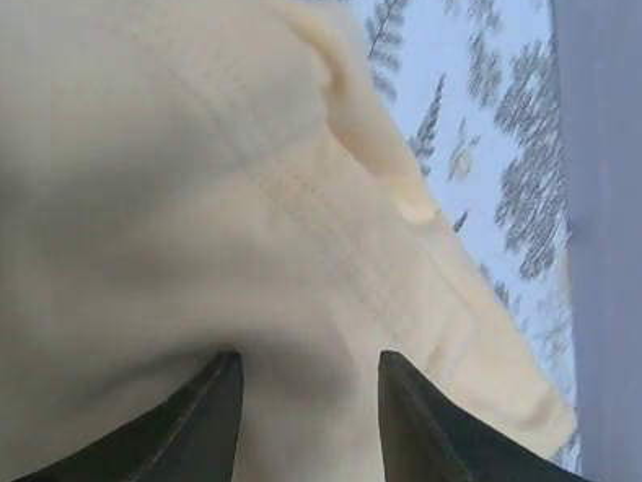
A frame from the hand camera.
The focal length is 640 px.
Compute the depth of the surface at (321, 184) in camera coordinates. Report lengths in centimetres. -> Approx. 15.0 cm.
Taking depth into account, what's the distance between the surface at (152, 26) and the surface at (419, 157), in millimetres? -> Approx. 90 mm.
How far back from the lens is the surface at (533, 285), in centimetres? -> Approx. 23.7 cm.
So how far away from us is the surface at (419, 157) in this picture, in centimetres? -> Approx. 19.0 cm.
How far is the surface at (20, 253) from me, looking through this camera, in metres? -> Approx. 0.114 m.
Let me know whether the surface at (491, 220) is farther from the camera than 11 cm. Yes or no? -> Yes.
